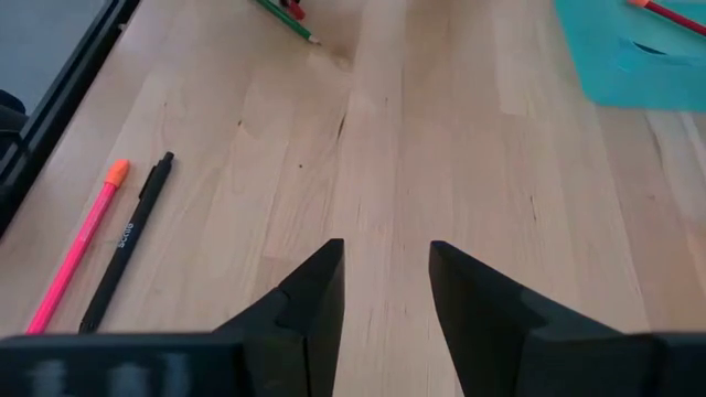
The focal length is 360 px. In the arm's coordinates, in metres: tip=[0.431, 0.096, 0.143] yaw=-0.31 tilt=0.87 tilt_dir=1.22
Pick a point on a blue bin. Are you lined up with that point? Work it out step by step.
Blue bin: at (619, 34)
Going straight down, the gripper lands at: (358, 334)
Offset right in the image ~ 0.220 m
Offset up in the image ~ 0.229 m
Image right, in the arm's axes = (cos(yaw), sin(yaw)) = (cos(-0.31), sin(-0.31)) = (0.952, -0.305)
Image up, in the arm's axes = (-sin(yaw), cos(yaw)) = (0.305, 0.952)
Move = offset right * image right + offset up * image up = 0.220 * (0.952, -0.305) + 0.229 * (0.305, 0.952) = (0.279, 0.151) m
Target = tip + move = (0.431, 0.096) + (0.279, 0.151) = (0.710, 0.247) m
Length of the move = sqrt(0.279**2 + 0.151**2) = 0.317 m
Lined up (within 0.02 m)? 0.317 >= 0.02, so no
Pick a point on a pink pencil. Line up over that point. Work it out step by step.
Pink pencil: at (118, 170)
Going straight down, the gripper lands at: (358, 334)
Offset right in the image ~ -0.187 m
Offset up in the image ~ 0.119 m
Image right, in the arm's axes = (cos(yaw), sin(yaw)) = (cos(-0.31), sin(-0.31)) = (0.952, -0.305)
Image up, in the arm's axes = (-sin(yaw), cos(yaw)) = (0.305, 0.952)
Move = offset right * image right + offset up * image up = -0.187 * (0.952, -0.305) + 0.119 * (0.305, 0.952) = (-0.142, 0.170) m
Target = tip + move = (0.431, 0.096) + (-0.142, 0.170) = (0.289, 0.266) m
Length of the move = sqrt((-0.142)**2 + 0.170**2) = 0.222 m
Lined up already (within 0.02 m)? 0.222 >= 0.02, so no
